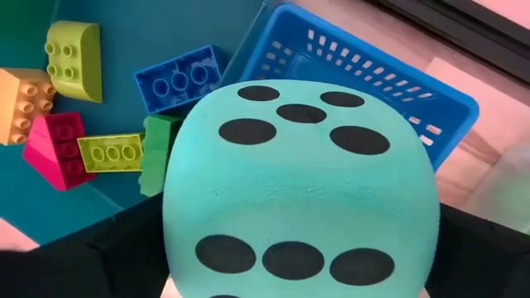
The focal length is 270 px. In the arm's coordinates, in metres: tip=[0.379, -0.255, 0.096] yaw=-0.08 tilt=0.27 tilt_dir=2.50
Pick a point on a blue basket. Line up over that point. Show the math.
Blue basket: at (308, 50)
Where the gripper would land: (291, 195)
Gap right in the image ≈ -0.002 m
Gap up in the image ≈ 0.068 m
Image right, in the arm's axes = (cos(yaw), sin(yaw)) = (cos(-0.08), sin(-0.08)) = (0.997, -0.080)
Image up, in the arm's axes = (-sin(yaw), cos(yaw)) = (0.080, 0.997)
Move = gap right · image right + gap up · image up = -0.002 · (0.997, -0.080) + 0.068 · (0.080, 0.997) = (0.003, 0.068) m
New position = tip + move = (0.379, -0.255) + (0.003, 0.068) = (0.382, -0.187) m
Length of the move = √(0.003² + 0.068²) = 0.068 m
Lined up already (within 0.02 m)? 0.068 ≥ 0.02, so no
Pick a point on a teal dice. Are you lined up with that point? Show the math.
Teal dice: at (302, 205)
Where the gripper would land: (291, 195)
Gap right in the image ≈ 0.008 m
Gap up in the image ≈ 0.012 m, ignoring height (the point only appears below the landing spot because of the viewpoint)
Image right, in the arm's axes = (cos(yaw), sin(yaw)) = (cos(-0.08), sin(-0.08)) = (0.997, -0.080)
Image up, in the arm's axes = (-sin(yaw), cos(yaw)) = (0.080, 0.997)
Move = gap right · image right + gap up · image up = 0.008 · (0.997, -0.080) + 0.012 · (0.080, 0.997) = (0.009, 0.011) m
New position = tip + move = (0.379, -0.255) + (0.009, 0.011) = (0.388, -0.244) m
Length of the move = √(0.009² + 0.011²) = 0.014 m
Lined up (within 0.02 m)? 0.014 < 0.02, so yes
